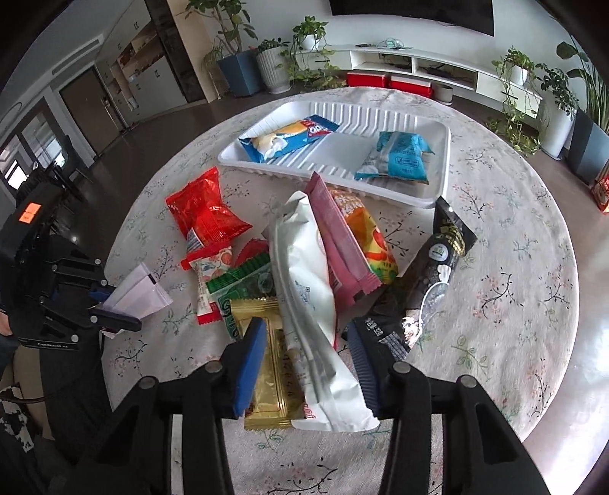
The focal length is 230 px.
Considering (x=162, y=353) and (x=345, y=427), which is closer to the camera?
(x=345, y=427)

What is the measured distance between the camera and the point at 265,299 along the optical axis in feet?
0.492

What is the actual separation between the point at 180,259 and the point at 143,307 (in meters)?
0.075

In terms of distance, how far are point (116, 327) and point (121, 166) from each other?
2974mm

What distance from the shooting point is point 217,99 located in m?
2.227

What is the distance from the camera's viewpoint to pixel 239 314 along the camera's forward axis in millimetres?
147

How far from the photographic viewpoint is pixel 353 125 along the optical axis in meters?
0.308

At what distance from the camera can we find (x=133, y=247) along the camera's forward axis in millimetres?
267

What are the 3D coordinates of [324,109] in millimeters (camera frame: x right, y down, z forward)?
(31, -249, 316)

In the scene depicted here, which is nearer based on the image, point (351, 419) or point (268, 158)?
point (351, 419)

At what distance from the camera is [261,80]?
5.985 ft

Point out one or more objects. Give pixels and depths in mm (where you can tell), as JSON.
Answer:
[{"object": "pink packet", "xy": [338, 243], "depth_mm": 162}, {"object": "red box", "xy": [601, 190]}, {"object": "long white packet", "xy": [304, 289], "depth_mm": 132}, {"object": "white tray", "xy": [441, 152], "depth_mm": 210}, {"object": "low white shelf", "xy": [418, 64]}, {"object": "gold bar", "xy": [266, 365]}]

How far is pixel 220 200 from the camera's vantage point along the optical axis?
0.227 metres

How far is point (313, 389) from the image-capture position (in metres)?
0.109

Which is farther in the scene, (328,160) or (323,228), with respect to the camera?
(328,160)

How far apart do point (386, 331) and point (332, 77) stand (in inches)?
80.62

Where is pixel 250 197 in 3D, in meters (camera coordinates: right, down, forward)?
(-0.064, -0.079, 0.261)

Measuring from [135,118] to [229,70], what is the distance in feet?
9.678
